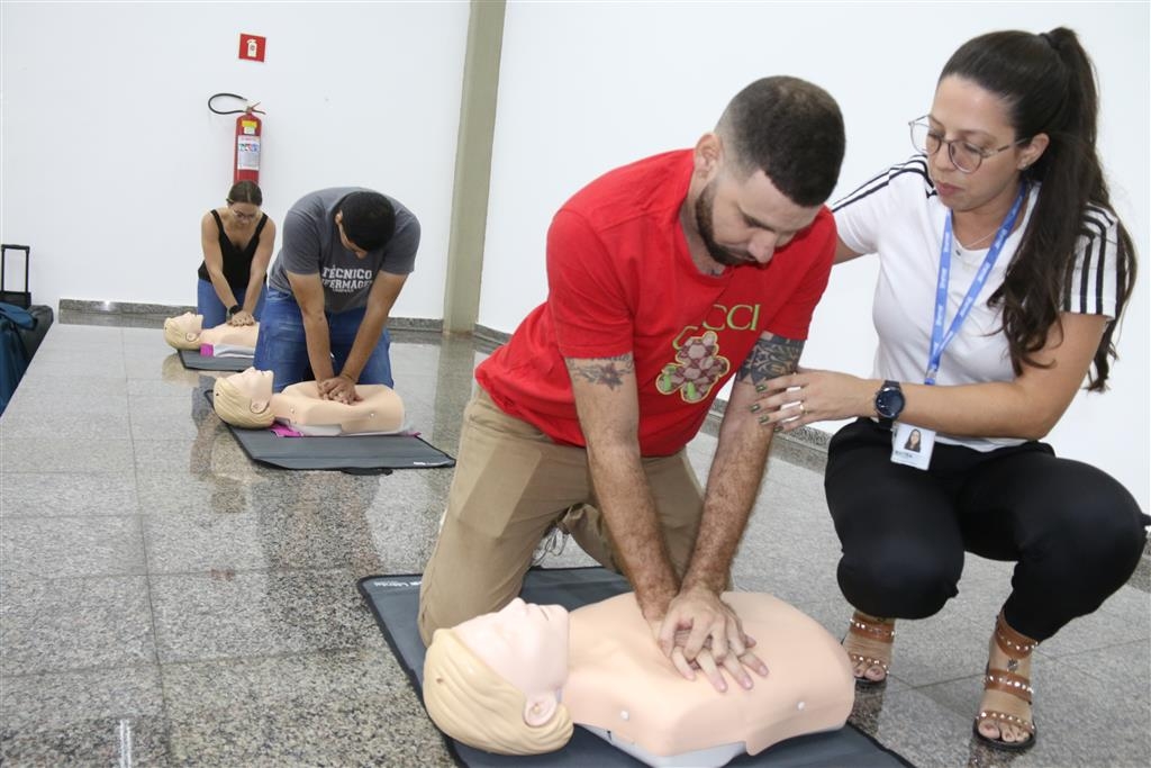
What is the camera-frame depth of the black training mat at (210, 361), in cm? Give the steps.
Edges: (179, 360), (252, 363)
Physical size across the line of sight: about 32.4 cm
Size in the image = sqrt((252 - 179)^2 + (363 - 360)^2) = 73 px
Focal length: about 1000 px
Distance from the camera = focal length * physical size / size in the image = 1000 * 32.4 / 73 = 443.8 cm
